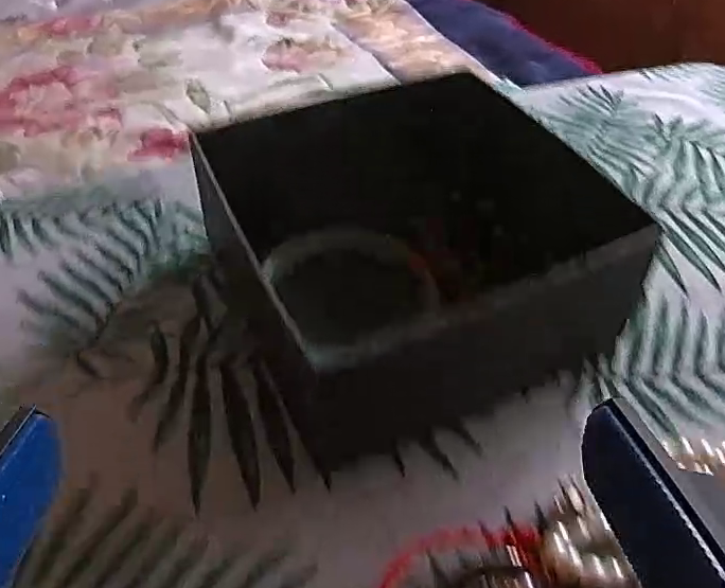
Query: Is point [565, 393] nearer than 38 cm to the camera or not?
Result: Yes.
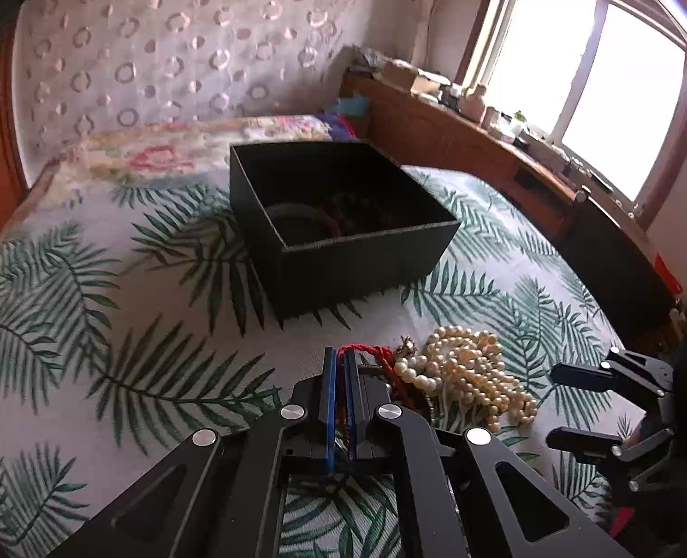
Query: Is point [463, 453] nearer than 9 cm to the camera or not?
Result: Yes.
